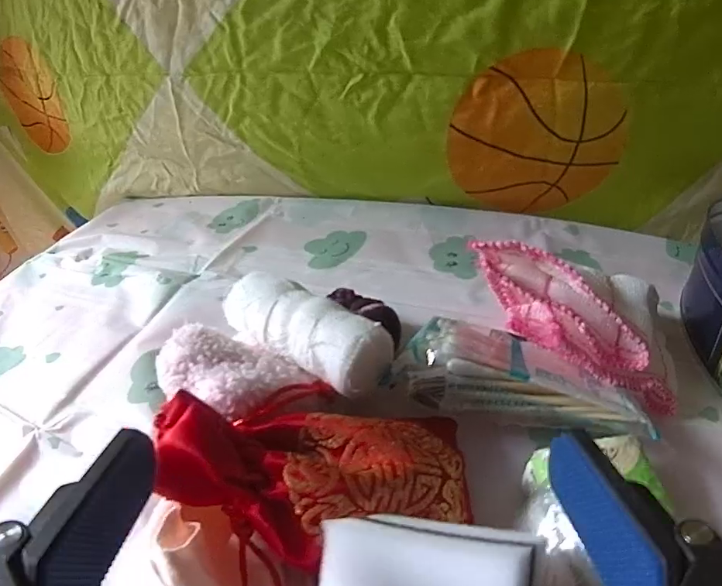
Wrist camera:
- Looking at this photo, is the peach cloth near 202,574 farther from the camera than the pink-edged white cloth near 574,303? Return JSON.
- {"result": false}
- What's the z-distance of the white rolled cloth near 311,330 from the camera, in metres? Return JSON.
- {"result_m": 0.194}
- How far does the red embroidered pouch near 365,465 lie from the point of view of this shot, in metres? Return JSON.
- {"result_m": 0.148}
